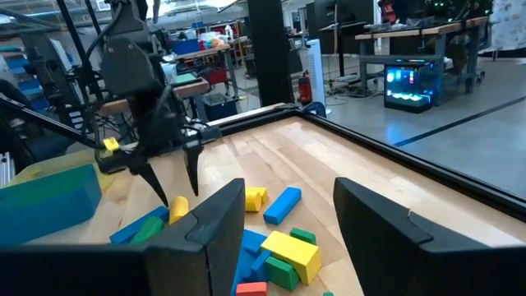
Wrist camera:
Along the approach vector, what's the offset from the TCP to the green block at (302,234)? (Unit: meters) Approx. 0.161m
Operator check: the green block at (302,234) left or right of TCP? Right
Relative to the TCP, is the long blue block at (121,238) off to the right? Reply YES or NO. NO
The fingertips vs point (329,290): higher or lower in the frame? Higher
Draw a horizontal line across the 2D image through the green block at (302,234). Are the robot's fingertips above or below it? Above
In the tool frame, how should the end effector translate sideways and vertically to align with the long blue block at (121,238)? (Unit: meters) 0.218m left, then 0.204m down
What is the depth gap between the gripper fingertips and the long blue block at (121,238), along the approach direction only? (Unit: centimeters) Approx. 22.3cm
